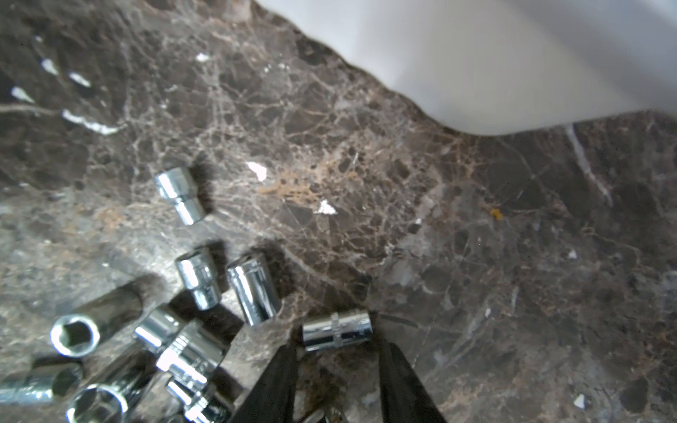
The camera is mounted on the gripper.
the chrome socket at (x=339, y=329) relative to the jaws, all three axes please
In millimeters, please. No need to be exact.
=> right: 1 millimeter, then up: 10 millimeters, then forward: 2 millimeters
